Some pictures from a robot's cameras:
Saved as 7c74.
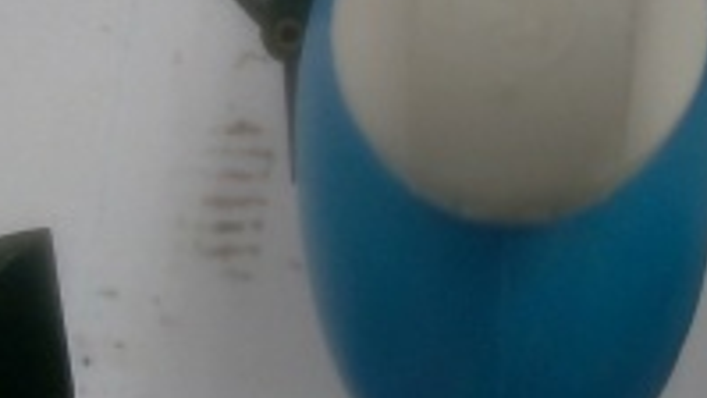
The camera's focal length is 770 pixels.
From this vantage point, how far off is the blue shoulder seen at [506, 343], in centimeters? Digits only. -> 7.4
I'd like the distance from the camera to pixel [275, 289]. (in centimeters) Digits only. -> 33.8
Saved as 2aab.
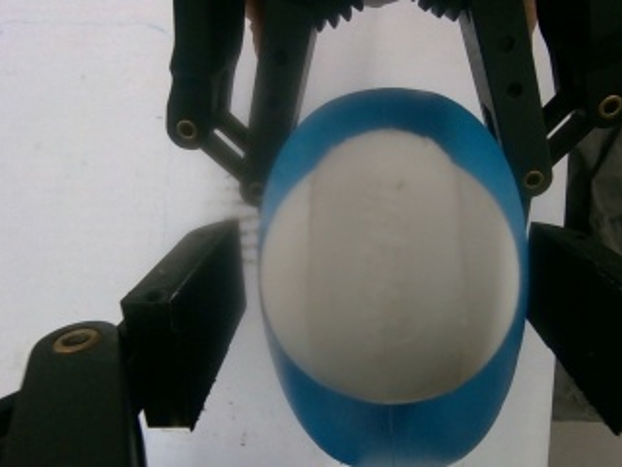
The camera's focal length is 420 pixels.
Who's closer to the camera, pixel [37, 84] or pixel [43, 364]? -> pixel [43, 364]
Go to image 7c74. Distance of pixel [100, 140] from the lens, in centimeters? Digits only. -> 36.0
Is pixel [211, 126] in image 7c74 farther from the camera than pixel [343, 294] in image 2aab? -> yes
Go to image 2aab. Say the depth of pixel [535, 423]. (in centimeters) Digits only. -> 28.9
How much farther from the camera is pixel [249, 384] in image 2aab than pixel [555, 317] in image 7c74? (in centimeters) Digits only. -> 24.9
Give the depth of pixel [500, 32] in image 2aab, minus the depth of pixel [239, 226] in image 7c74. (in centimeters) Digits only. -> -25.8
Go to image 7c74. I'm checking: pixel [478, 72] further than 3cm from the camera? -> yes
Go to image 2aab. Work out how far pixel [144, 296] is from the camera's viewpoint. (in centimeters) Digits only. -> 7.2
